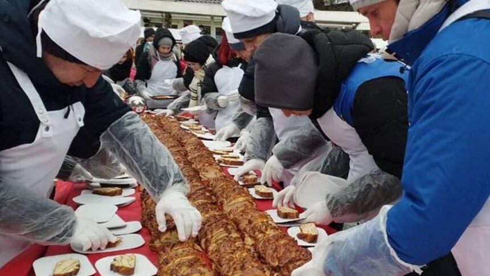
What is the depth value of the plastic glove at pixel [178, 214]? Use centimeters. From the viewpoint of this photo, the plastic glove at pixel [178, 214] is 199.9cm away.
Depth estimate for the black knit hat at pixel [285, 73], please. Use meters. The black knit hat at pixel [285, 73] is at a depth of 2.028m.
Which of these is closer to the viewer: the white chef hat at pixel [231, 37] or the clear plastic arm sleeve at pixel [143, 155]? Looking at the white chef hat at pixel [231, 37] and the clear plastic arm sleeve at pixel [143, 155], what sits nearer the lens is the clear plastic arm sleeve.
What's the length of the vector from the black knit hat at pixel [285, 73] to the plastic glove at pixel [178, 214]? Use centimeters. The real-world distance between the black knit hat at pixel [285, 73] and the plastic glove at pixel [178, 214] is approximately 52.4cm.
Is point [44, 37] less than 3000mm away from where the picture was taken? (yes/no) Yes.
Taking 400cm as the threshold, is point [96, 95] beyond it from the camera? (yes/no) No.
